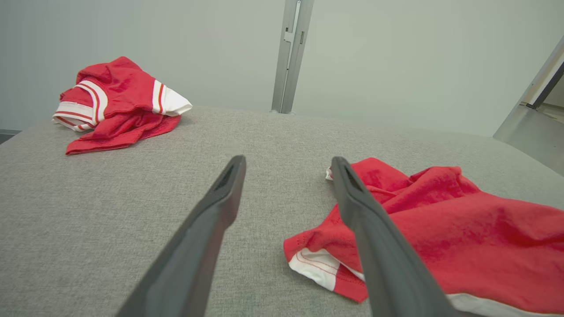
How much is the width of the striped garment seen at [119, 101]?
Close to 15.3cm.
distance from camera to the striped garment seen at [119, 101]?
29.4cm or so.
